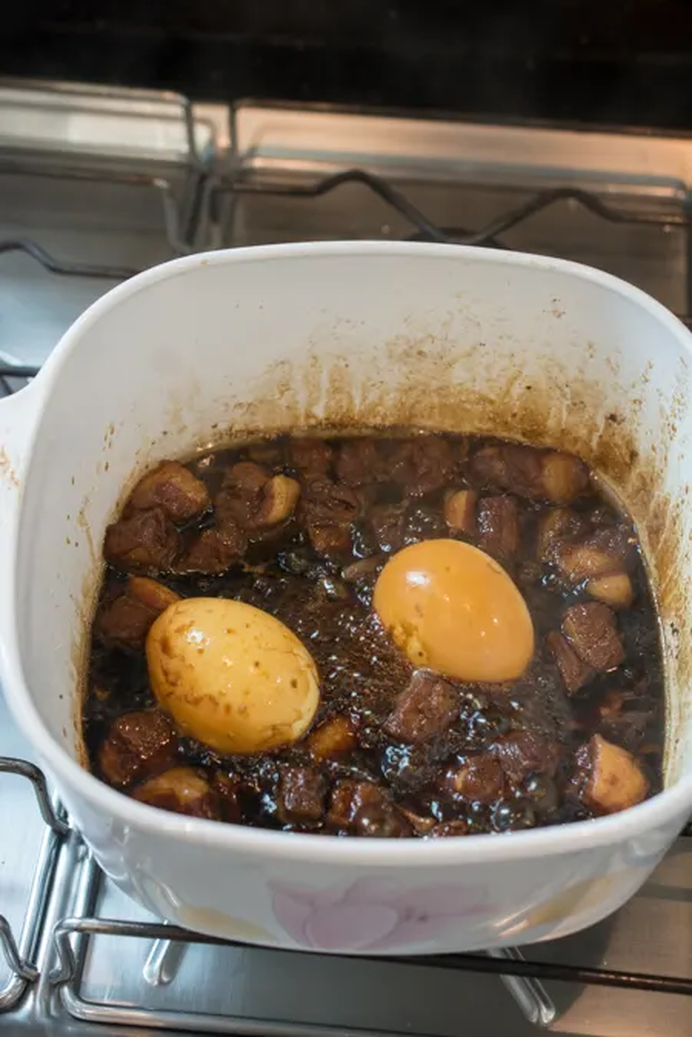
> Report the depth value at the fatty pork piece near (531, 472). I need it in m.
0.566
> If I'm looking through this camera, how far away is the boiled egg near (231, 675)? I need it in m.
0.476
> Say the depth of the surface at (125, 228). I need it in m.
0.651
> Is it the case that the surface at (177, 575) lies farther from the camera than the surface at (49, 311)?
No
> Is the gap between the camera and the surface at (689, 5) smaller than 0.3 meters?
No
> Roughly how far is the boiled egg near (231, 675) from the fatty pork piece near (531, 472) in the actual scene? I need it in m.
0.147
